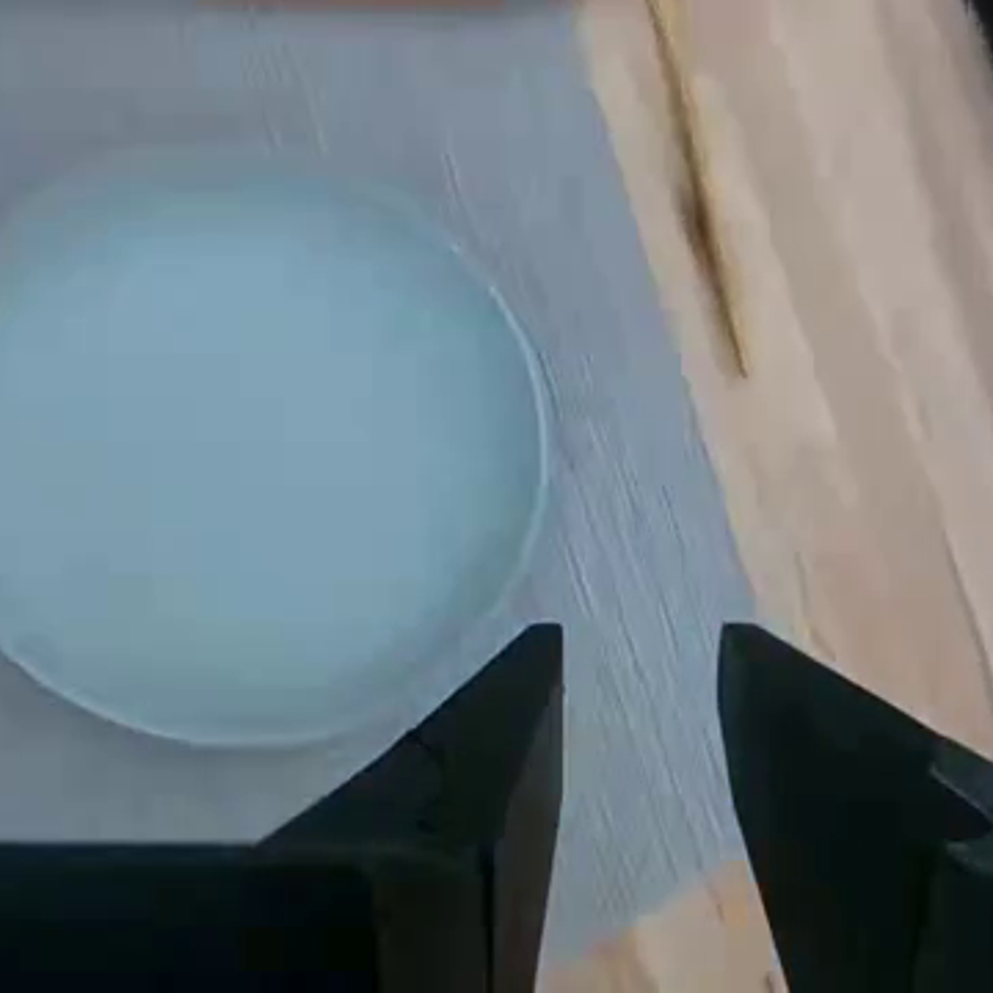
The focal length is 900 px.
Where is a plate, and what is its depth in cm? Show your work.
Position in the image: (222, 445)
Endpoints: (2, 220), (429, 647)
Apparent span = sqrt((429 - 2)^2 + (647 - 220)^2) = 604 px
Physical span ≈ 18.9 cm
Distance from the camera = focal length * physical span / apparent span = 900 * 18.9 / 604 = 28.2 cm
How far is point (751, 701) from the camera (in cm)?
9.0
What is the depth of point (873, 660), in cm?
40.8
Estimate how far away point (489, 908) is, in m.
0.056
